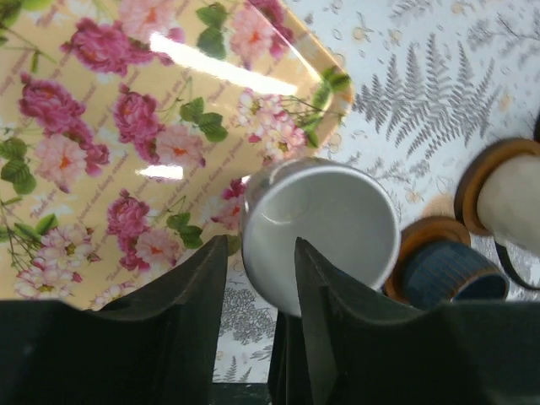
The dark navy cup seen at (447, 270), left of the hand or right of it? Right
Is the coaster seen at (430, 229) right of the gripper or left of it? Right
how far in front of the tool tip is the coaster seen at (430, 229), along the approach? 11.2 cm
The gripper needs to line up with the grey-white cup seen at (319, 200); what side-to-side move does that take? Right by 3.1 cm
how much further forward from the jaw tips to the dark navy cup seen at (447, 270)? 6.6 cm
